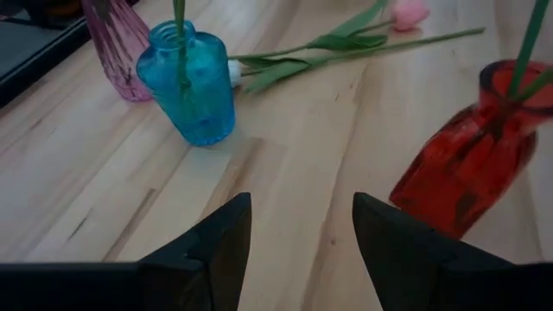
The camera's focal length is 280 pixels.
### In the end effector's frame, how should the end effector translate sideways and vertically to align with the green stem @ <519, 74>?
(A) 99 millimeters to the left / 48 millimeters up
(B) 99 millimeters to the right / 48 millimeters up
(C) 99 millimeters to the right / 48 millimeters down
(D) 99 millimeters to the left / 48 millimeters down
B

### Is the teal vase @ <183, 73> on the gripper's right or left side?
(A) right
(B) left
B

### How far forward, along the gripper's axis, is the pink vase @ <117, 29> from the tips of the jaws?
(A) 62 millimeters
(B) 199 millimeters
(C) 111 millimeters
B

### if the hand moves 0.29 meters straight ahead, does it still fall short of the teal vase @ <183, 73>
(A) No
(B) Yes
A

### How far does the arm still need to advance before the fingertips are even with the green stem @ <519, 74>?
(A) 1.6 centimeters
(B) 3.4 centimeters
B

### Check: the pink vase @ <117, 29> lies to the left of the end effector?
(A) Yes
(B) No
A

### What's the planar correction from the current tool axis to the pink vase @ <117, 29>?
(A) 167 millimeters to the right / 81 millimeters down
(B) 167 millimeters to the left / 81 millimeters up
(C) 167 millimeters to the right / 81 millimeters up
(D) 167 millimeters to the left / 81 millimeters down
B

